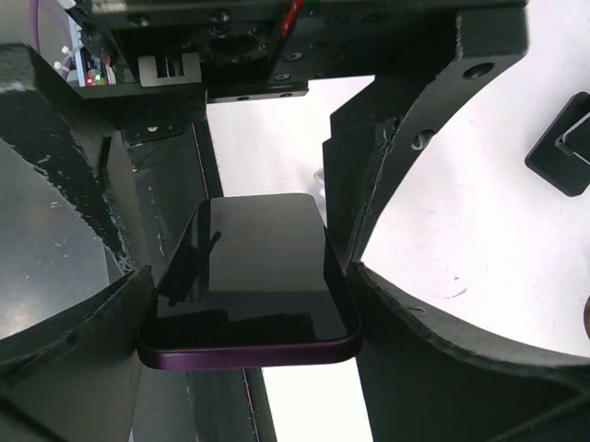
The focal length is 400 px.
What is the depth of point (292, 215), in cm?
19.8
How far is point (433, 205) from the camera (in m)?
0.46
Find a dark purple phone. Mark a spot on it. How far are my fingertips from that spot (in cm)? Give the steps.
Where the fingertips would meet: at (250, 272), depth: about 14.9 cm
Dark purple phone: at (252, 308), depth: about 13.0 cm
Ahead = object depth - fingertip depth = 13.0 - 14.9 = -1.9 cm
Right of the fingertips: about 0.1 cm
Down from the fingertips: about 1.0 cm
Total distance = sqrt(ahead^2 + right^2 + down^2) = sqrt((-1.9)^2 + 0.1^2 + 1.0^2) = 2.1 cm
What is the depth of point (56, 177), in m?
0.12
